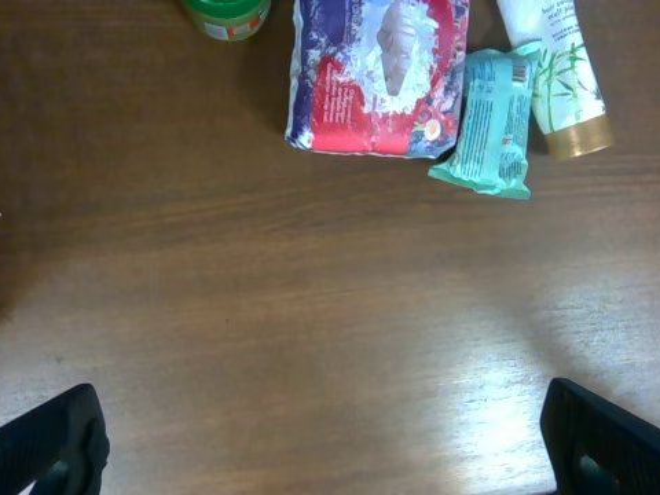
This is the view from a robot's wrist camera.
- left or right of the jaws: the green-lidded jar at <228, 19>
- I'd say left.
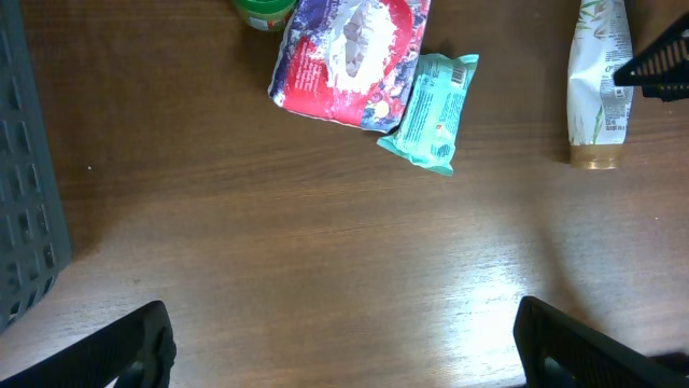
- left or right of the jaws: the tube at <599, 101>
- I'd say right.
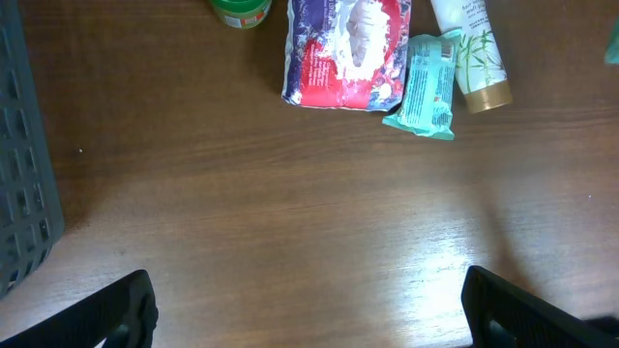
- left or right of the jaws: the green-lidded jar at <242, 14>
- I'd say left.
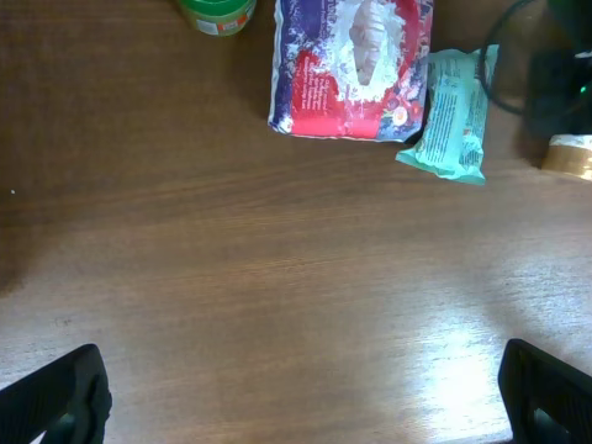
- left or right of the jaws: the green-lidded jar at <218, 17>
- I'd say left.
